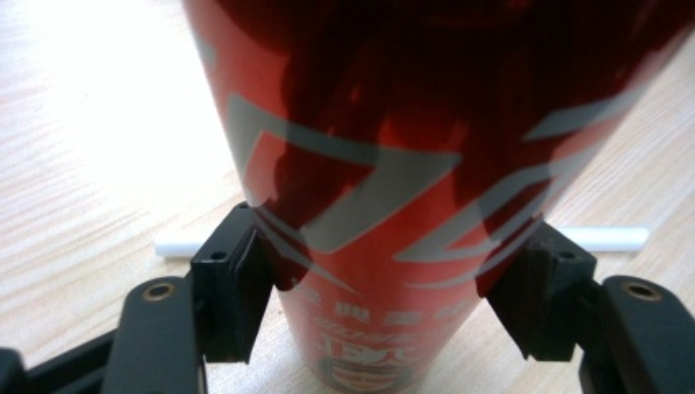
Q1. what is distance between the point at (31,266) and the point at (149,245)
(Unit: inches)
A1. 2.0 in

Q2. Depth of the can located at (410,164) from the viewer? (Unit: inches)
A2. 1.5 in

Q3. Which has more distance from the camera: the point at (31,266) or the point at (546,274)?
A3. the point at (31,266)

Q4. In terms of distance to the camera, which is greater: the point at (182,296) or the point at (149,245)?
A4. the point at (149,245)

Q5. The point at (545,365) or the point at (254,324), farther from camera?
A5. the point at (545,365)

